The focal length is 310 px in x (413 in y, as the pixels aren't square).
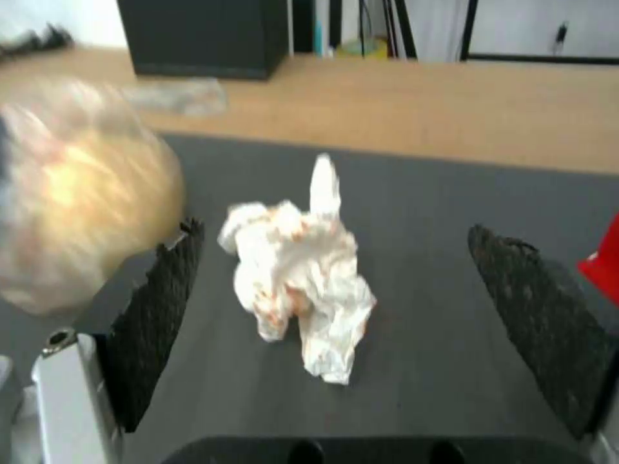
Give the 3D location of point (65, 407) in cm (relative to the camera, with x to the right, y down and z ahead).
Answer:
(-4.6, 2.5, 5.9)

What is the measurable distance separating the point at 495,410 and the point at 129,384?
134 mm

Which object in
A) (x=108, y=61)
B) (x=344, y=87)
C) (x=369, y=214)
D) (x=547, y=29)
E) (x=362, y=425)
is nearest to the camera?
(x=362, y=425)

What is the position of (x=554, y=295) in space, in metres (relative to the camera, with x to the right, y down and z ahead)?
(0.064, 0.012, 0.082)

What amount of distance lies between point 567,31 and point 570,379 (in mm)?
3054

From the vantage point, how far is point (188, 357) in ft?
0.457

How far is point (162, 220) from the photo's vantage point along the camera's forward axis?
0.194m

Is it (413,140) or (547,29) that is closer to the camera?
(413,140)

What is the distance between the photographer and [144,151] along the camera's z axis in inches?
7.32

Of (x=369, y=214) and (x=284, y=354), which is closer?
(x=284, y=354)

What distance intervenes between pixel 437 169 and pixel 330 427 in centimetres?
18.5

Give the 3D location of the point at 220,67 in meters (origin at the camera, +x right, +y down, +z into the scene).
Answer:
(-0.124, -0.170, 0.428)

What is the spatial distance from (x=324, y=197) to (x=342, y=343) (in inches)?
1.91

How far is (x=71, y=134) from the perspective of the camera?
0.148 meters

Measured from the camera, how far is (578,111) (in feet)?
1.122

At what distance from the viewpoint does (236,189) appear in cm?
23.1

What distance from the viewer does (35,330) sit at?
0.150 m

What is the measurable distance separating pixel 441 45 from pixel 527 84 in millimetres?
2412

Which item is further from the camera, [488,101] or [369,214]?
[488,101]

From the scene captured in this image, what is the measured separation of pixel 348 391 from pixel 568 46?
3.085 m

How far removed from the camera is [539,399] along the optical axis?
13.3cm

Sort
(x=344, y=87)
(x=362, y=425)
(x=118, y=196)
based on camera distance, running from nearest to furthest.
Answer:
(x=362, y=425), (x=118, y=196), (x=344, y=87)

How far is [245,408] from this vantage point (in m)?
0.126
